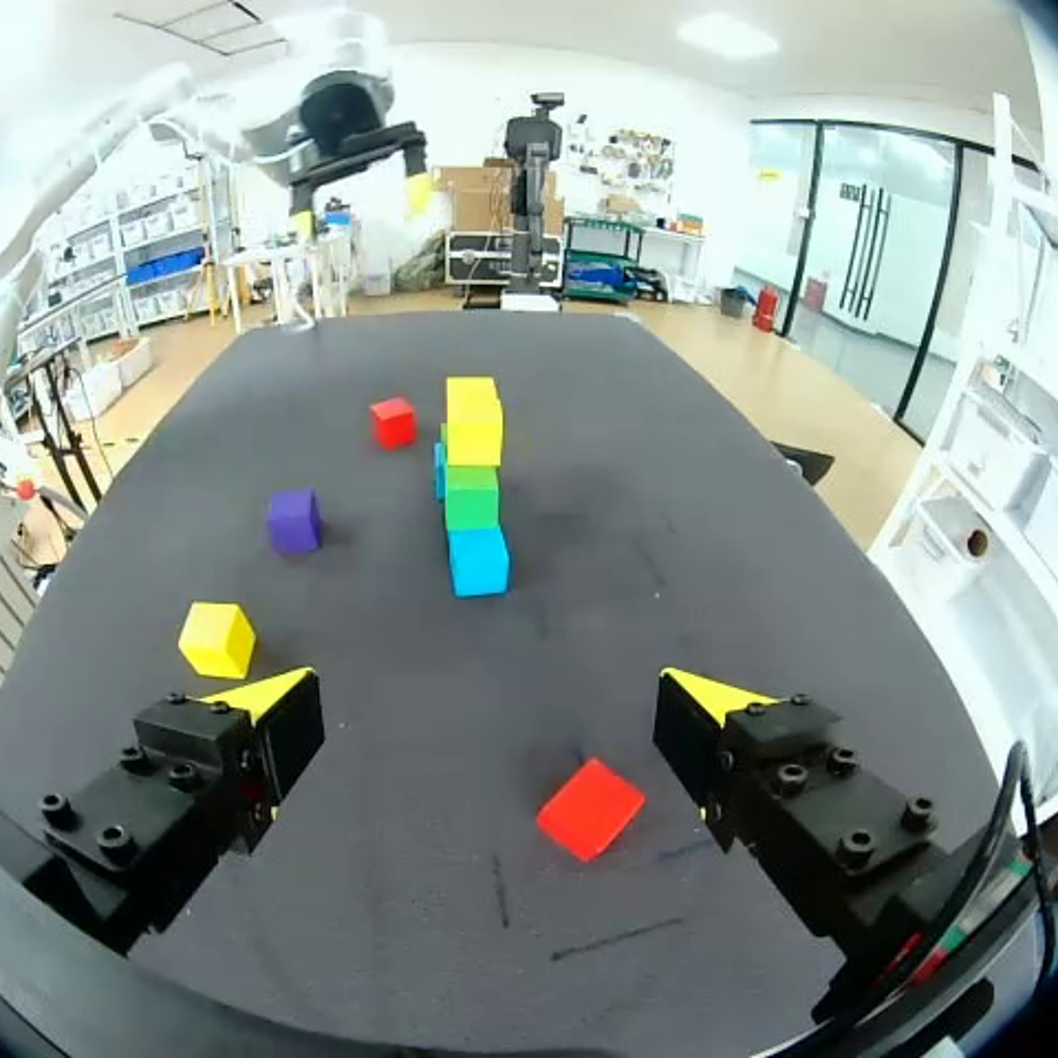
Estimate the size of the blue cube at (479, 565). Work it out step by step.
True size ~ 3.9 cm
Edge pixels: (476, 529), (482, 594)
Size in the image = sqrt((482 - 476)**2 + (594 - 529)**2) = 65 px
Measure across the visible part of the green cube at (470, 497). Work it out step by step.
True size ~ 3.4 cm
Edge pixels: (470, 468), (470, 527)
Size in the image = 527 - 468 = 59 px
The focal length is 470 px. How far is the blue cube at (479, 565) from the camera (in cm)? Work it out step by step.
Depth = focal length * true size / size in the image = 470 * 3.9 / 65 = 28.2 cm
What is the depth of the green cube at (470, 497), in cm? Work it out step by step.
Depth = focal length * true size / size in the image = 470 * 3.4 / 59 = 27.1 cm
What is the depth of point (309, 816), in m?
0.16
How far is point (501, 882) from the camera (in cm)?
14.8
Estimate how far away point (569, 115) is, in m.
3.38
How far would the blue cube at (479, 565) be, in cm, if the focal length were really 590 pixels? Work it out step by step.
Depth = focal length * true size / size in the image = 590 * 3.9 / 65 = 35.4 cm
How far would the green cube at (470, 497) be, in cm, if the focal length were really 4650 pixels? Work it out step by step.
Depth = focal length * true size / size in the image = 4650 * 3.4 / 59 = 268.0 cm
